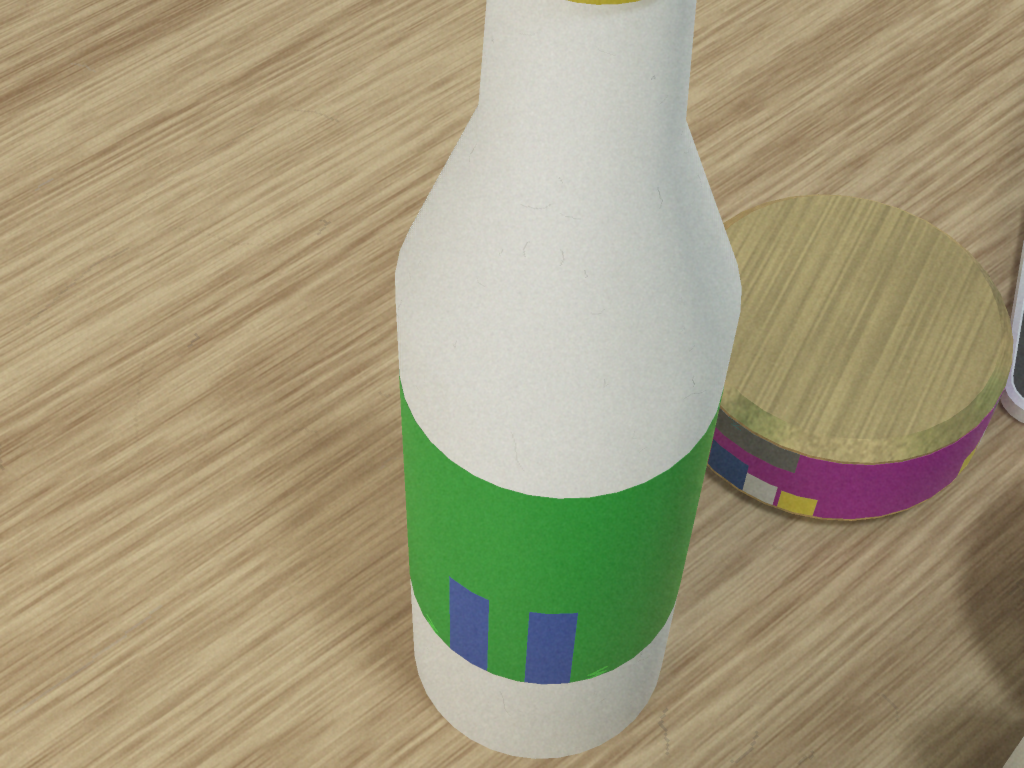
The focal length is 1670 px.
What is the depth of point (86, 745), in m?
0.38
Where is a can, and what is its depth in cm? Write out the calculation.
Pixel: (855, 358)
Opposite edges: (852, 520), (873, 201)
Size in pixels = √((873 − 852)² + (520 − 201)²) = 320 px
Physical size ≈ 8.5 cm
Distance = focal length × physical size ÷ size in pixels = 1670 × 8.5 ÷ 320 = 44.4 cm
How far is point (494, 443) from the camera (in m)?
0.28
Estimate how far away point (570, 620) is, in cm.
32.7
